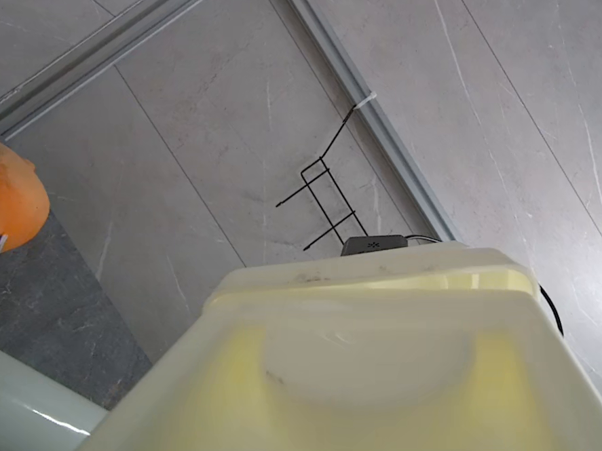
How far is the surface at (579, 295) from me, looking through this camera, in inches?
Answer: 27.0 in
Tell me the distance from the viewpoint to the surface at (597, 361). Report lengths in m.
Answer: 0.687 m
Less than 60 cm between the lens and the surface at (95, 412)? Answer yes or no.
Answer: yes
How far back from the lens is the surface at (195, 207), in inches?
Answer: 29.5 in
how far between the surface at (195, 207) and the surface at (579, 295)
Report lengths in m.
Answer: 0.631 m
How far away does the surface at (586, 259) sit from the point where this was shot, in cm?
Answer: 68.3 cm
